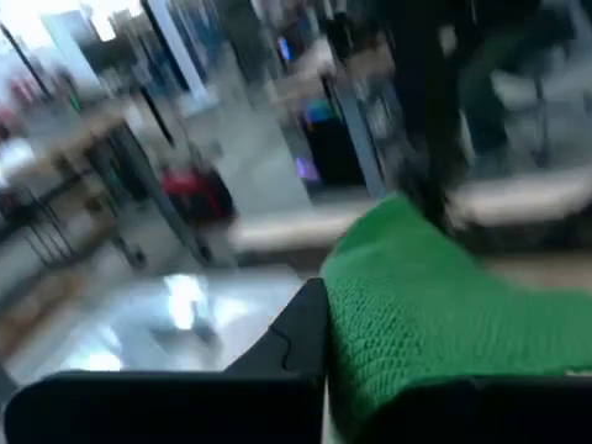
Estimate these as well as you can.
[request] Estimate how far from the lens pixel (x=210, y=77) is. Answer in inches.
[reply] 145.0 in
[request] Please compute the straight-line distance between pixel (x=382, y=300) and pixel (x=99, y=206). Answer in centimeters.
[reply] 286.6 cm
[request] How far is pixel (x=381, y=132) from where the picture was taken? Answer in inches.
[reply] 90.8 in
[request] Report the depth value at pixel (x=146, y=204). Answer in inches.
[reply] 106.7 in
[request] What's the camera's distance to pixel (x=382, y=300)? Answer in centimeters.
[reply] 8.7 cm
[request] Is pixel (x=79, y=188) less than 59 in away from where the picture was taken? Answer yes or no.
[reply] no
